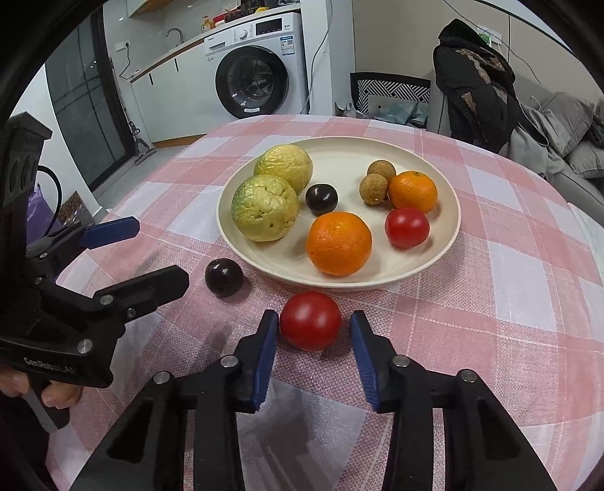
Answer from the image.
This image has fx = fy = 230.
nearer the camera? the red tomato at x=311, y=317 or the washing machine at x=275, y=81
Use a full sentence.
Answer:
When the red tomato at x=311, y=317 and the washing machine at x=275, y=81 are compared by distance to the camera, the closer is the red tomato.
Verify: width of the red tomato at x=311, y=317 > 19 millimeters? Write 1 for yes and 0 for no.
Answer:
1
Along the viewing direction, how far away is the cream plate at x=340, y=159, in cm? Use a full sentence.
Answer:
From the viewpoint of this photo, the cream plate at x=340, y=159 is 23.4 centimeters away.
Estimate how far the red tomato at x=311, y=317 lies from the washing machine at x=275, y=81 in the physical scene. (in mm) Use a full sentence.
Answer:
The vector from the washing machine at x=275, y=81 to the red tomato at x=311, y=317 has a length of 1225 millimeters.
